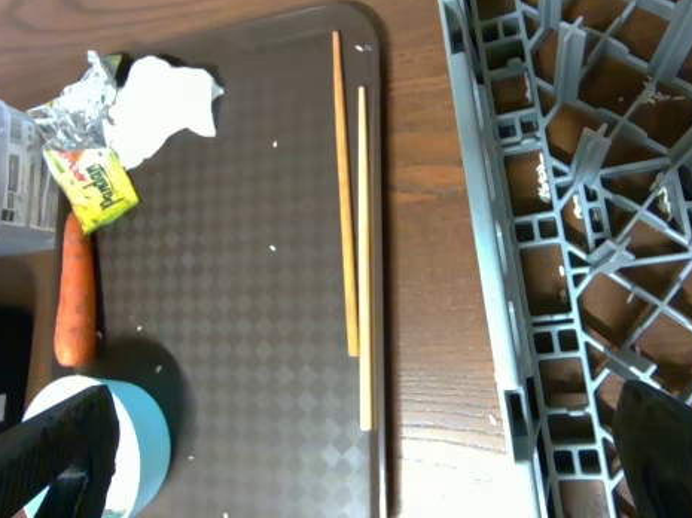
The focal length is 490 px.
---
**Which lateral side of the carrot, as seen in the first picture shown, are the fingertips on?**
right

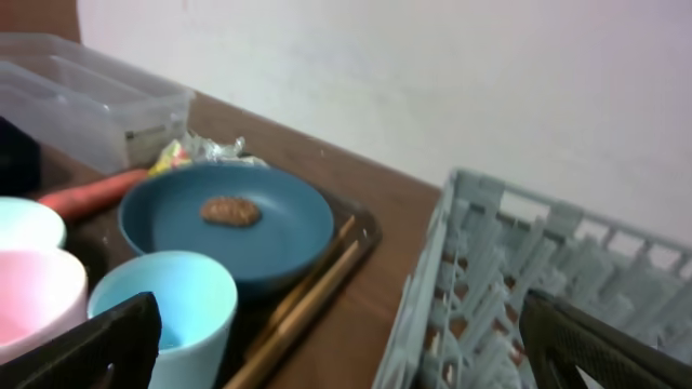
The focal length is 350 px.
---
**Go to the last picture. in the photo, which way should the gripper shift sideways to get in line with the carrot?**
left

